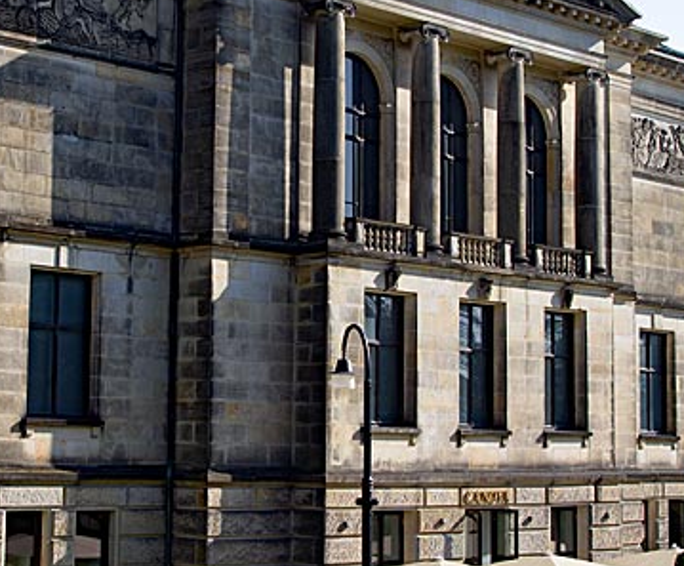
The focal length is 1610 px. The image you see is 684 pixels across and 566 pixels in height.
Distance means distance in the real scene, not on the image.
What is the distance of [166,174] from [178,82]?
2.15 meters

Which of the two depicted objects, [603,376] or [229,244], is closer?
[229,244]

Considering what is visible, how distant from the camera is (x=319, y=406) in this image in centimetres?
3715

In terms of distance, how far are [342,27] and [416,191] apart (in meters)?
4.76

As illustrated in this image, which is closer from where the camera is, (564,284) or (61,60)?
(61,60)

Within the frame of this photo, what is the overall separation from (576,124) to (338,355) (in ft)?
41.1

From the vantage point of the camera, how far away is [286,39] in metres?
38.2

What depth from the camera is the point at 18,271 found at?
112 feet

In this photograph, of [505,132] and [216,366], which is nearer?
[216,366]

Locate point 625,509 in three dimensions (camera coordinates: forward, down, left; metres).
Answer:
(46.42, 6.50, -8.14)

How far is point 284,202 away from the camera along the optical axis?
3772cm

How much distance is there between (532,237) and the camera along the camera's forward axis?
44.8m

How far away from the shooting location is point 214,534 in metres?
35.7

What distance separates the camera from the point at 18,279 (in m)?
34.2

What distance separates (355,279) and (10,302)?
27.2ft

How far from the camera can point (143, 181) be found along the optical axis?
3661 centimetres

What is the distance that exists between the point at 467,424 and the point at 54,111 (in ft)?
44.4

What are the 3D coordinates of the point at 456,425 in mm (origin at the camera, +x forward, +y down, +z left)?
(40355, 3568, -2855)

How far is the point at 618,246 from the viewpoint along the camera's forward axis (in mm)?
46825

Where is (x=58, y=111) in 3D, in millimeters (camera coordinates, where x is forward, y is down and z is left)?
(35108, -3745, 6199)

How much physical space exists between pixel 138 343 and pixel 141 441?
7.16 ft
